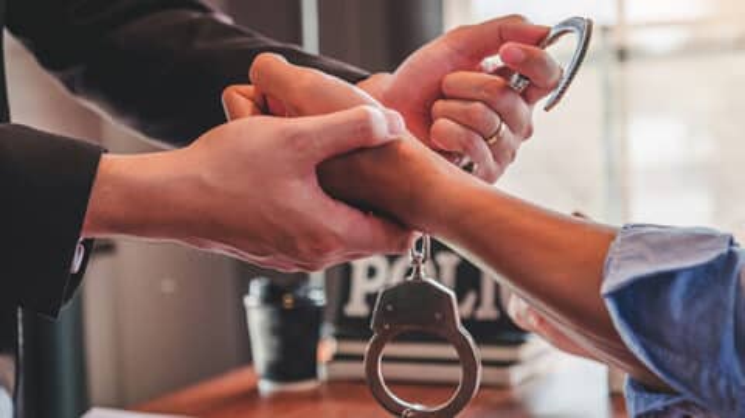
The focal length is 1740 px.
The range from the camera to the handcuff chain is 1.20 m.
